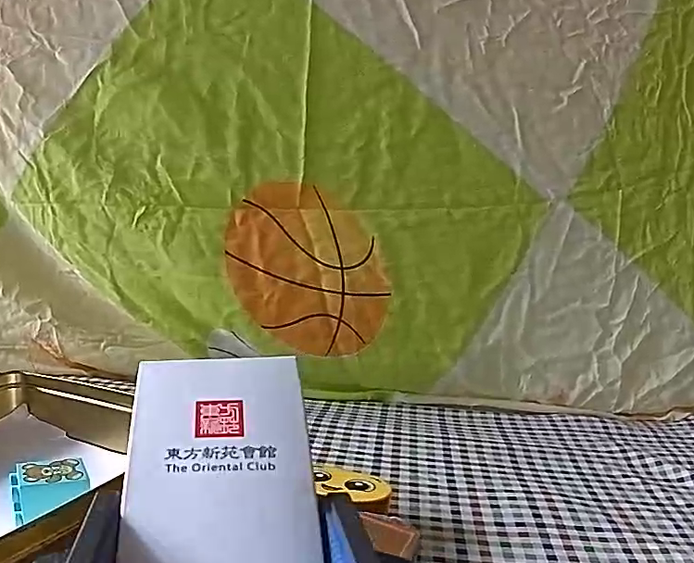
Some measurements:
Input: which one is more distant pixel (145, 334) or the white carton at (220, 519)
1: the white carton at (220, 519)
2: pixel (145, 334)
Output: 2: pixel (145, 334)
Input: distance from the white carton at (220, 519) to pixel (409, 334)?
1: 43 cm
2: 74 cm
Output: 1: 43 cm
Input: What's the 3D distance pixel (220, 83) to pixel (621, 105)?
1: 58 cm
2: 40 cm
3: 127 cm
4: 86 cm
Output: 2: 40 cm
